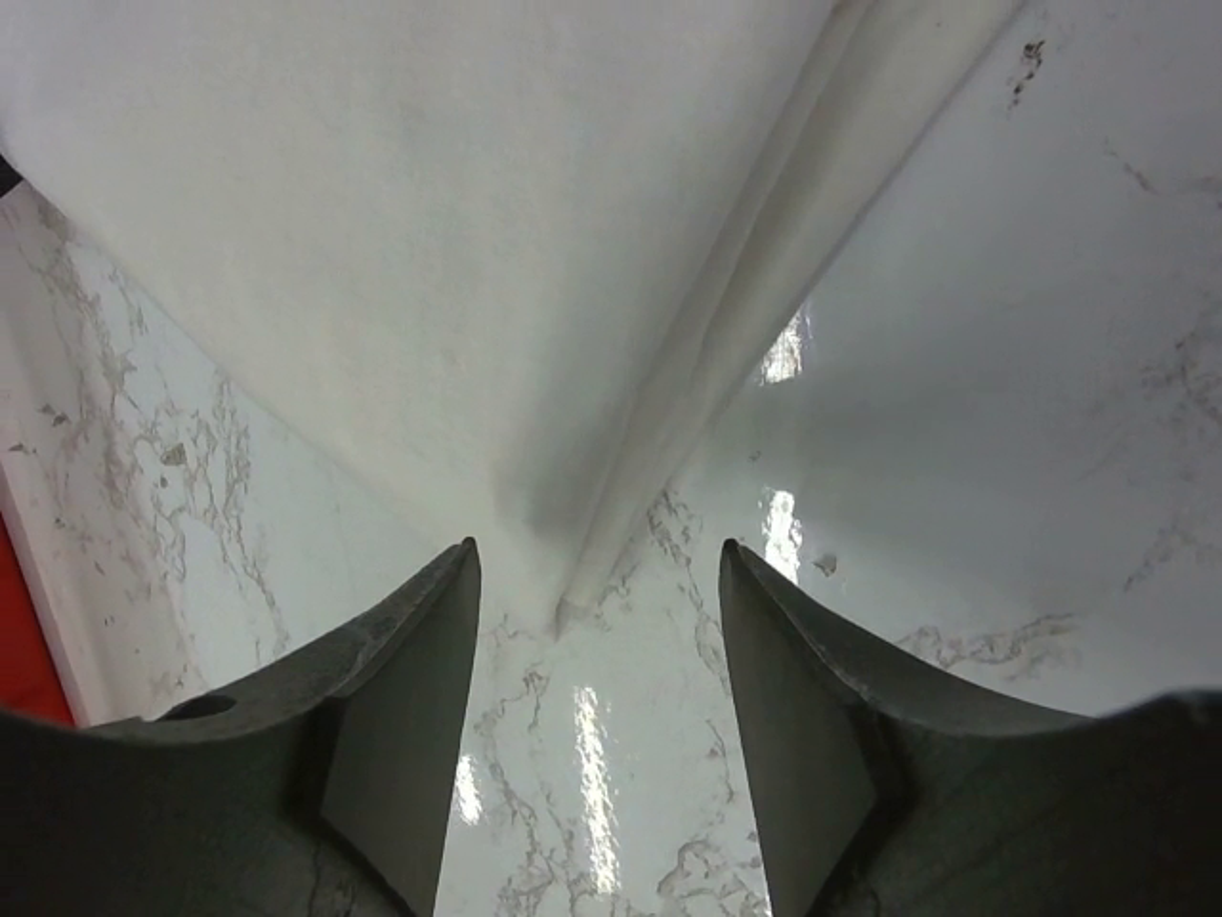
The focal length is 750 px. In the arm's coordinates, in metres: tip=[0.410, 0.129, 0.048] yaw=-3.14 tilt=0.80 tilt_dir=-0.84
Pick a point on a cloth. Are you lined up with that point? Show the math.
Cloth: pixel (493, 239)
Going straight down, the gripper lands at: (684, 509)
Offset right in the picture: about -0.024 m
Offset up in the picture: about 0.062 m
Picture right, in the arm's axes = (cos(yaw), sin(yaw)) = (cos(-3.14), sin(-3.14)) = (-1.000, -0.002)
Picture up, in the arm's axes = (-sin(yaw), cos(yaw)) = (0.002, -1.000)
Move = offset right * picture right + offset up * picture up = -0.024 * (-1.000, -0.002) + 0.062 * (0.002, -1.000) = (0.024, -0.062) m
Target = tip + move = (0.410, 0.129) + (0.024, -0.062) = (0.434, 0.067) m
Length of the move = sqrt(0.024^2 + (-0.062)^2) = 0.066 m
Lined up (within 0.02 m)? 0.066 >= 0.02, so no
